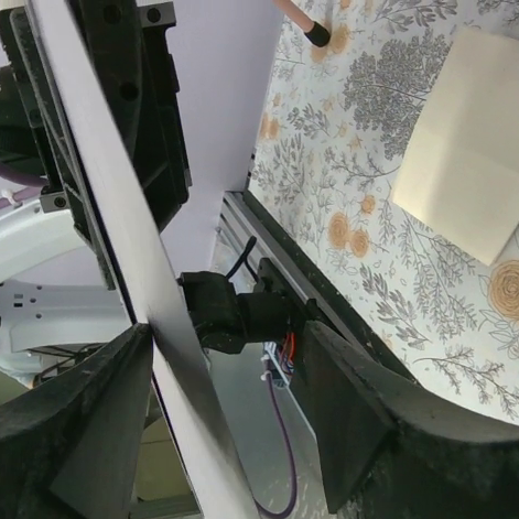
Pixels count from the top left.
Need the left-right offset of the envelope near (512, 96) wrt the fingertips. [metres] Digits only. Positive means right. 0.18
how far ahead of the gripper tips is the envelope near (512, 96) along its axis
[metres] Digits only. 0.20
